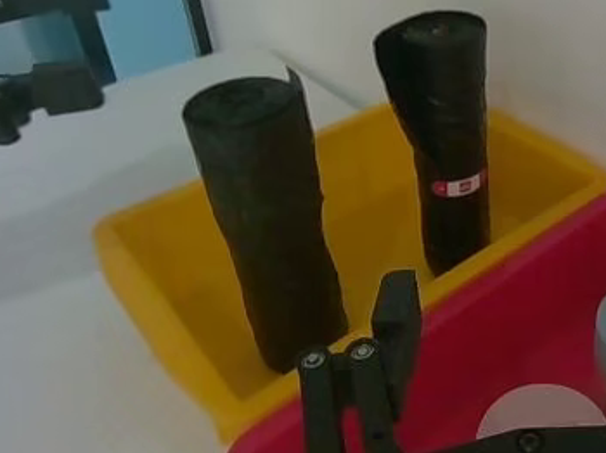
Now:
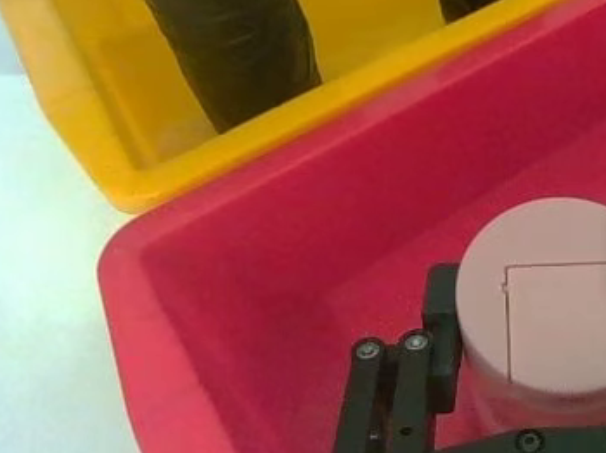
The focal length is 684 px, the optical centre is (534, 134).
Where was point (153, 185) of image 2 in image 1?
[251, 410]
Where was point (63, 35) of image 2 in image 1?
[167, 306]
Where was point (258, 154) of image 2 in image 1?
hidden
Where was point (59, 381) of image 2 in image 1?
out of view
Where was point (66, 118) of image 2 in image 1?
[181, 367]
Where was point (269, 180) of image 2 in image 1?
hidden
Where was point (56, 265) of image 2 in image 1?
out of view
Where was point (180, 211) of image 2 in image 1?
[274, 425]
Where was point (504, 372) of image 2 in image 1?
out of view
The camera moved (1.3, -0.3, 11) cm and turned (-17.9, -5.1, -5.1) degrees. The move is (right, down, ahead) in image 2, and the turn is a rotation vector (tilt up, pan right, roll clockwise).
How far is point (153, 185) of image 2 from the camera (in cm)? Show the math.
In image 1: (251, 410)
Lens distortion: small
Without the rotation = (251, 410) rotated by (17.9, 5.1, 5.1) degrees = (324, 158)
Shift in x = 324 - 153 = 171 px
Pixels from centre = 324 - 534 = -210 px
Depth = (focal length * move right - pixels from centre * move ahead) / shift = (684 * 1.3 - (-210) * 11) / 171 = (889.2 - (-2310)) / 171 = 3199.2 / 171 = 18.7 cm
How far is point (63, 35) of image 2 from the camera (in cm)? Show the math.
In image 1: (167, 306)
Lens distortion: too large to triangulate
Estimated depth ~ 22.3 cm
